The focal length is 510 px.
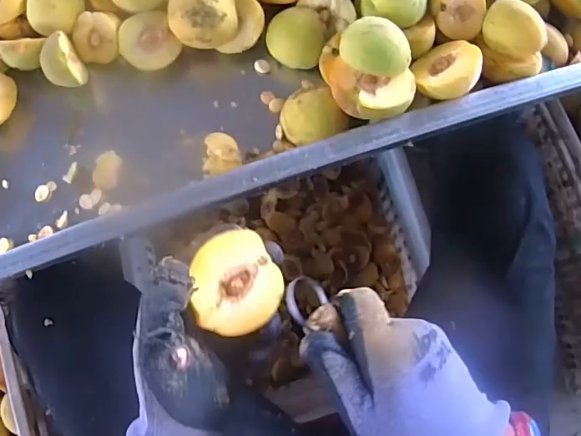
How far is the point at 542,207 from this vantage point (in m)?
0.446

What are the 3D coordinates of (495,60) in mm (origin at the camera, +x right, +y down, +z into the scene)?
(196, -146, 436)

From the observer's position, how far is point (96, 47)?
1.530ft

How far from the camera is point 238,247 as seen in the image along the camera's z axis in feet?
1.077

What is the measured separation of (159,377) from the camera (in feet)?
0.926

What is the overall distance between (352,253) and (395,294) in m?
0.080

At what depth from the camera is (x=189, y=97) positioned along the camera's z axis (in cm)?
49.2

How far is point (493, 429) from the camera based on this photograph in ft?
0.916

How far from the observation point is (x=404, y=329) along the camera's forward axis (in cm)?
28.6

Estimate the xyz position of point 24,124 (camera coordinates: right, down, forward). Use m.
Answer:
(-0.274, -0.104, 0.480)

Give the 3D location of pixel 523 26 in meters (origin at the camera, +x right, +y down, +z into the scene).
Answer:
(0.222, -0.174, 0.414)

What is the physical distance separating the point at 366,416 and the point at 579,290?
0.582 metres

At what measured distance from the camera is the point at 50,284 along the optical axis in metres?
0.445

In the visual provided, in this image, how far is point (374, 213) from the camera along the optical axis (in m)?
0.698
